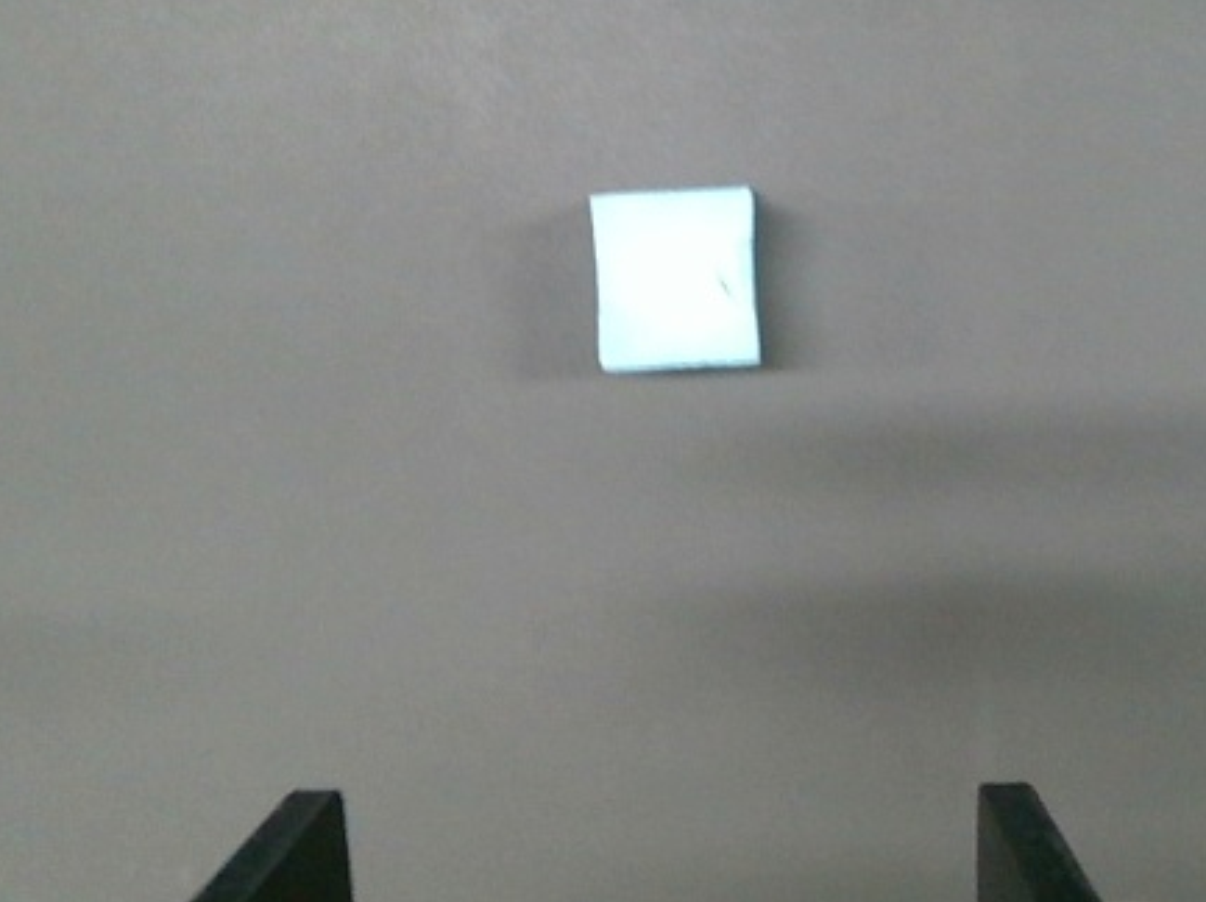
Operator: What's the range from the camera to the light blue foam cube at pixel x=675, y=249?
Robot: roughly 38.9 centimeters
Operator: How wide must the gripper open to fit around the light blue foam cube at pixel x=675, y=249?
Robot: roughly 5.7 centimeters
